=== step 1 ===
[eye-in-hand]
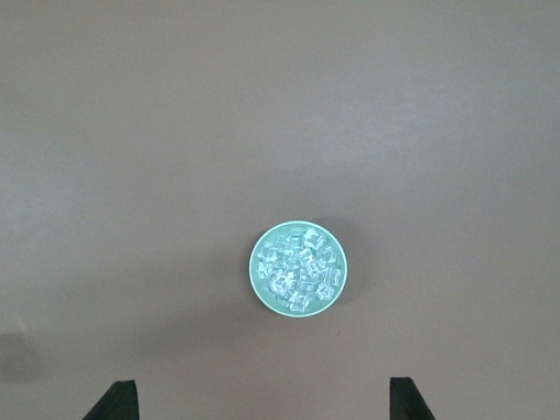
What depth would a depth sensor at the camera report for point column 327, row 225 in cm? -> 63.0 centimetres
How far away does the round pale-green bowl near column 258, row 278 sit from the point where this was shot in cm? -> 59.7 centimetres
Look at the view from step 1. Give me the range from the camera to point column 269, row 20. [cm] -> 61.9 centimetres
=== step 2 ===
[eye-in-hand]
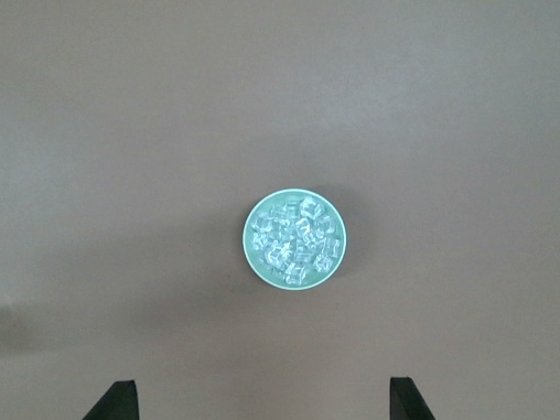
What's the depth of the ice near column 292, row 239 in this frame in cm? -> 56.9 centimetres
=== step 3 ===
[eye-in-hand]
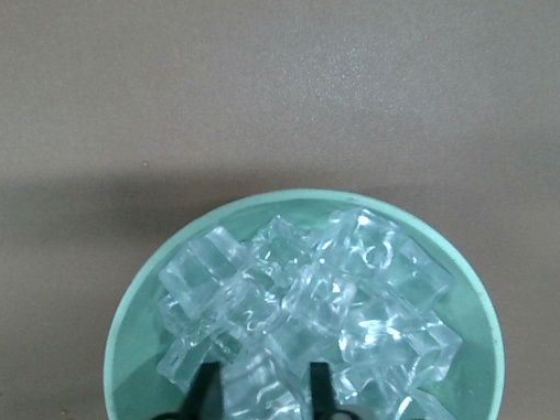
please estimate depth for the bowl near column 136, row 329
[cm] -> 14.6 centimetres
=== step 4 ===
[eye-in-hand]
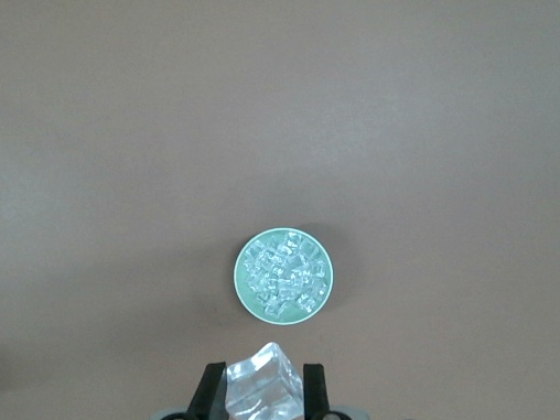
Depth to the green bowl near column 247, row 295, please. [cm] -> 58.8 centimetres
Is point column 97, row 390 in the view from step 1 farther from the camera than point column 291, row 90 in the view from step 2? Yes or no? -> yes
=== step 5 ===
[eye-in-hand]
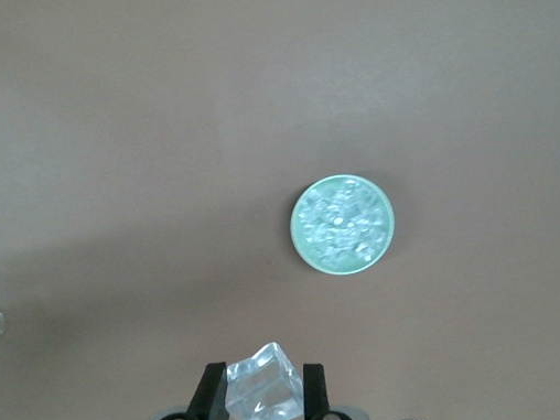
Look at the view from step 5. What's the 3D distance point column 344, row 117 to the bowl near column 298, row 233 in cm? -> 17.3 centimetres
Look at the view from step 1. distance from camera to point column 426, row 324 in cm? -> 62.8 centimetres
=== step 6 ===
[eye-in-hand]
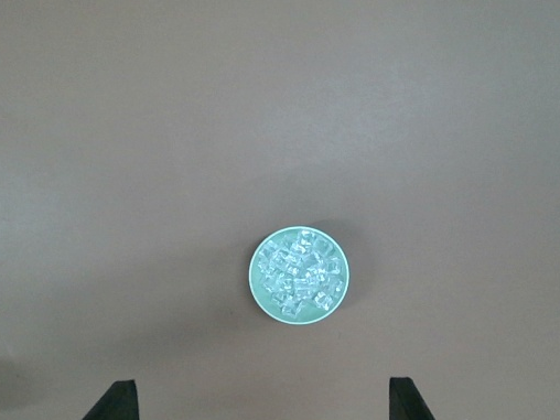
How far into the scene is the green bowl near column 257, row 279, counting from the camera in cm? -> 58.3 centimetres
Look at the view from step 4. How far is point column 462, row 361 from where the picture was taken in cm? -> 63.1 centimetres
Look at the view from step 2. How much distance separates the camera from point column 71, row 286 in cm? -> 64.1 centimetres
